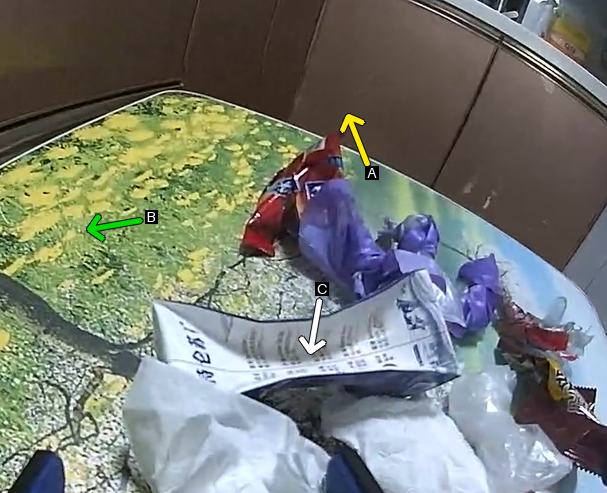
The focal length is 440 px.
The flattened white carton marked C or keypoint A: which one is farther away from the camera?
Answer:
Keypoint A is further away.
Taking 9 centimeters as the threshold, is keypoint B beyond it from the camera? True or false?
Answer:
True.
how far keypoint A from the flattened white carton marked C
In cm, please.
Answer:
The distance is about 109.2 centimeters.
